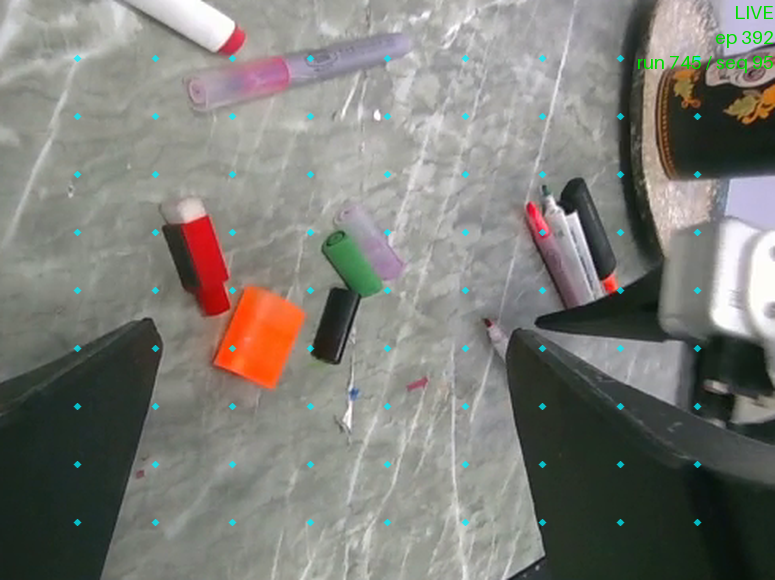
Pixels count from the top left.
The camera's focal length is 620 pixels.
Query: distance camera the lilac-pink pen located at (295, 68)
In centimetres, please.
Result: Approximately 23.0 centimeters.
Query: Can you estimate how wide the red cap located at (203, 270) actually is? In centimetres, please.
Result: Around 1.6 centimeters across.
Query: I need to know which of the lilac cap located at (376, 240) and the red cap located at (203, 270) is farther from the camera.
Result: The lilac cap is farther.
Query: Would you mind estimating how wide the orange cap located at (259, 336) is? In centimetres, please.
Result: I'd say 2.5 centimeters.
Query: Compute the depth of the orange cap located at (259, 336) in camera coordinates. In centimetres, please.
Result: About 21.9 centimeters.
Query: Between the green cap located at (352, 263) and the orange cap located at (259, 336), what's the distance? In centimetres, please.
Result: My estimate is 5.8 centimeters.
